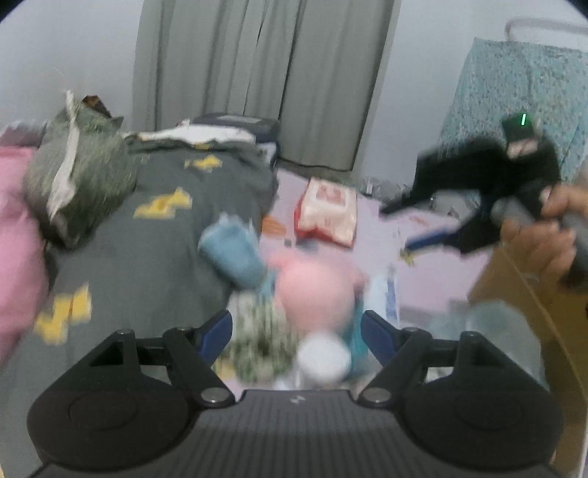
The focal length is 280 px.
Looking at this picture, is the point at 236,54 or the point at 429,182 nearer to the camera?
the point at 429,182

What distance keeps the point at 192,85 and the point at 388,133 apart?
176.7 cm

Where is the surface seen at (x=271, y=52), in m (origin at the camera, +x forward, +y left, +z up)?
(1.871, 0.211, 1.655)

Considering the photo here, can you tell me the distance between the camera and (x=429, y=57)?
4.904 feet

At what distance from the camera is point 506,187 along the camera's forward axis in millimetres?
176

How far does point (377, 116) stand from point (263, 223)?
73.37 inches

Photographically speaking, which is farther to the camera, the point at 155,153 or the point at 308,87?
the point at 308,87

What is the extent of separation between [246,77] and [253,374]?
239.2 centimetres

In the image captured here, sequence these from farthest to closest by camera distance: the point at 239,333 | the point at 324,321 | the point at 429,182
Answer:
the point at 324,321, the point at 239,333, the point at 429,182

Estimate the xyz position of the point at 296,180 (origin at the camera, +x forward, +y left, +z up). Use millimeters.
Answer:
(681, -2, 173)

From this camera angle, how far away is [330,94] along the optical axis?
6.702 feet

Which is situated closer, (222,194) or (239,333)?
(239,333)

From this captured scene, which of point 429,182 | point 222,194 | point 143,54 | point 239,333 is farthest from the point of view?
point 143,54

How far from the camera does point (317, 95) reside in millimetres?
2049

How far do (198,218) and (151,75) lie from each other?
2573mm

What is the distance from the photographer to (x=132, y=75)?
173.2cm

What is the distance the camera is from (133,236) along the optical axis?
28.3 centimetres

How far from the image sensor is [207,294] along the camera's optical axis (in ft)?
0.943

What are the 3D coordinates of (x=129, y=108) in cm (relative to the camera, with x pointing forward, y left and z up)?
(191.0, 151.1, 127.4)

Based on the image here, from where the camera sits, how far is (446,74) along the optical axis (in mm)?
1537

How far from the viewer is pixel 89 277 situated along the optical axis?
231 mm

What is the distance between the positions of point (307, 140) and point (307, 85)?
0.497 m

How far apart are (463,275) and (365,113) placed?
2030 millimetres
